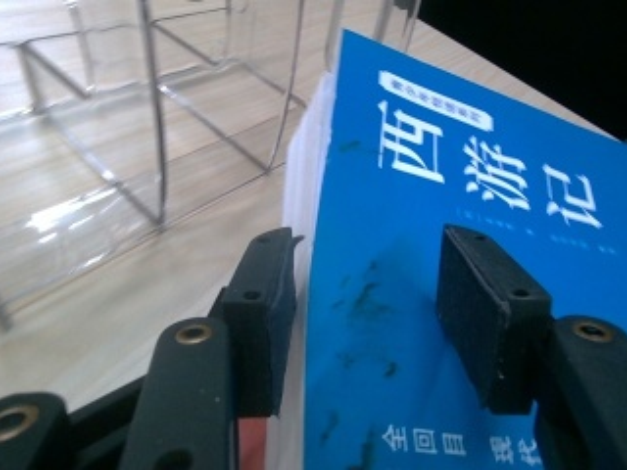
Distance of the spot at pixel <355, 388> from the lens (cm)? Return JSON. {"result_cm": 8.4}
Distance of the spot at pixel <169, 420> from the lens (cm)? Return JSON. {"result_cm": 5.2}
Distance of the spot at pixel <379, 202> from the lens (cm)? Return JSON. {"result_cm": 11.6}
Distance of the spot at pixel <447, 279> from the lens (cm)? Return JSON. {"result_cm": 9.3}
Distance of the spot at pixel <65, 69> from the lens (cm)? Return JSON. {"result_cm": 29.1}
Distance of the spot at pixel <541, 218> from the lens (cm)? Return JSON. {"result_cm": 12.8}
